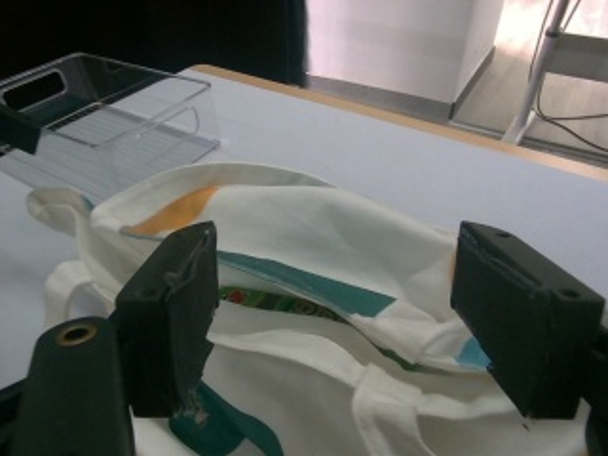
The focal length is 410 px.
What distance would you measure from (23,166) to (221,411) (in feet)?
1.309

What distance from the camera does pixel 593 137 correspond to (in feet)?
5.304

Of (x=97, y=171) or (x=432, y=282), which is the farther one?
(x=97, y=171)

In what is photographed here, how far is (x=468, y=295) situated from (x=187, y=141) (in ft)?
1.546

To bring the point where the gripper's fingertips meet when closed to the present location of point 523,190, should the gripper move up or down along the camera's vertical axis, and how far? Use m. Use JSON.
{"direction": "up", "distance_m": 0.044}

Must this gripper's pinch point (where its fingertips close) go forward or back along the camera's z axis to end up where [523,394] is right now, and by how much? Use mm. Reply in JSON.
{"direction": "back", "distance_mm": 39}

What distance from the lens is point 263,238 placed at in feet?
1.028

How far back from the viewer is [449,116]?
173.8 centimetres

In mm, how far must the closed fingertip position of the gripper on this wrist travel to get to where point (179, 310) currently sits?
50

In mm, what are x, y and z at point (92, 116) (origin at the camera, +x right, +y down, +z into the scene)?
(-295, -155, 570)

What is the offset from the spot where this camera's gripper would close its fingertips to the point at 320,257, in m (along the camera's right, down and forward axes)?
(0.004, 0.015, 0.194)

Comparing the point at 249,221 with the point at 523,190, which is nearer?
the point at 249,221

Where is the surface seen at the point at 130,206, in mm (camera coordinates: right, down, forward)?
(-116, -15, 274)

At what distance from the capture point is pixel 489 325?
0.083 meters

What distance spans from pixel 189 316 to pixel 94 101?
62.7 centimetres

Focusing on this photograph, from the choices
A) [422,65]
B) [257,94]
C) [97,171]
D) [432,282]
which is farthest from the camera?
[422,65]

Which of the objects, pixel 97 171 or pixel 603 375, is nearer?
pixel 603 375

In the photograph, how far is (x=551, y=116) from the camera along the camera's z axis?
173.5 centimetres

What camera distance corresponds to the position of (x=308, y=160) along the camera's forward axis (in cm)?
47.5

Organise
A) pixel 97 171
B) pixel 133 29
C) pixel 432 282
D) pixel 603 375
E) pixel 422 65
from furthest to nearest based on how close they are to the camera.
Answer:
pixel 422 65
pixel 133 29
pixel 97 171
pixel 432 282
pixel 603 375

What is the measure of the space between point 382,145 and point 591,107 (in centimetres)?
178.2

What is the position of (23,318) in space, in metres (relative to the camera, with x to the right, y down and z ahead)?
(-0.222, 0.072, 0.324)

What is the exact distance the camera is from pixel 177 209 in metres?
0.309

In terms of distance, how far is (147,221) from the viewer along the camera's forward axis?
0.929 ft

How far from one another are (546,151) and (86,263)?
5.596 feet

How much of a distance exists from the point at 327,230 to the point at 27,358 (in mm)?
238

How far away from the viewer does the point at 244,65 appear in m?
1.569
